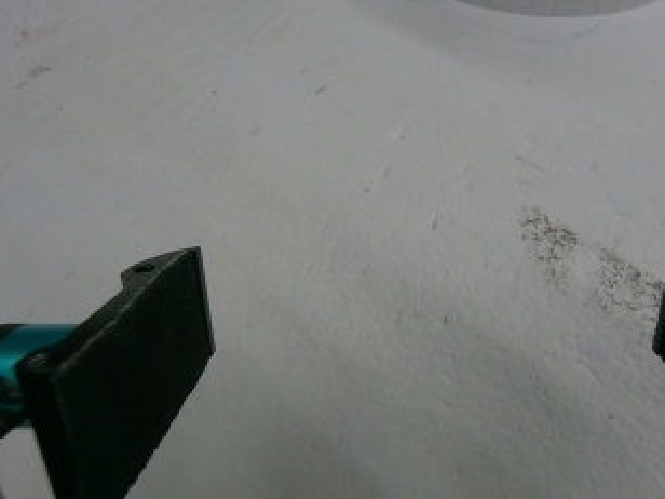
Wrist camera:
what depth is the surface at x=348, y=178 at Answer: 16.4 centimetres
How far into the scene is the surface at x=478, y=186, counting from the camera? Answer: 15.5 centimetres
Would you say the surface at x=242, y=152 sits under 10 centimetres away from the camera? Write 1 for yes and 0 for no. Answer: 0
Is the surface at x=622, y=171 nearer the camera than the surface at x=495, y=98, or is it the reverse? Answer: the surface at x=622, y=171
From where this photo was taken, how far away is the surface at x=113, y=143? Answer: 18.7 centimetres
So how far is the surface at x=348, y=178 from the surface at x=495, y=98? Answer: 6.9 centimetres
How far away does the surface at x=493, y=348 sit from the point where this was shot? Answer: 12.5 centimetres
